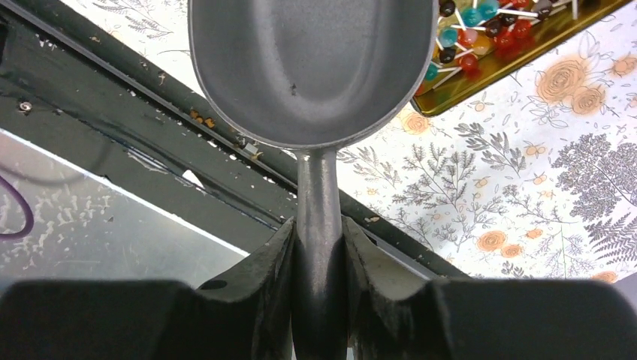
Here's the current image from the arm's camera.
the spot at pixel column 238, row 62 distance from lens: 10.8 centimetres
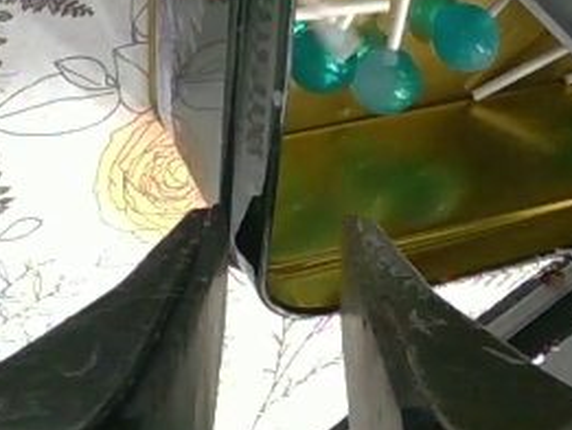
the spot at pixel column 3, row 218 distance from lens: 19.0 centimetres
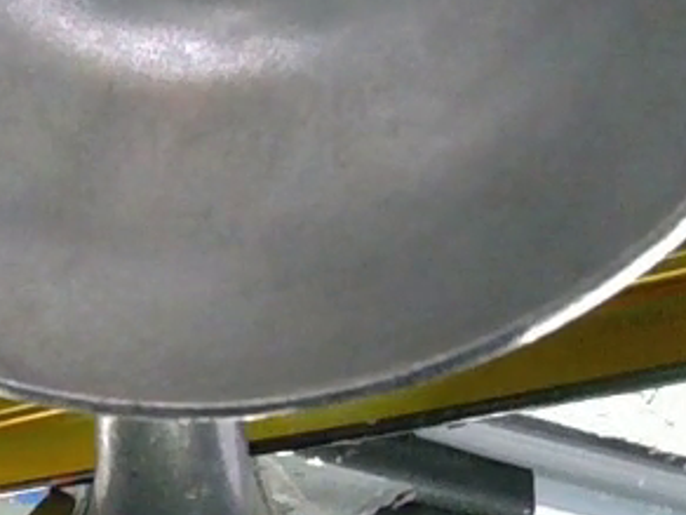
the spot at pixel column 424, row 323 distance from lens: 8.2 centimetres
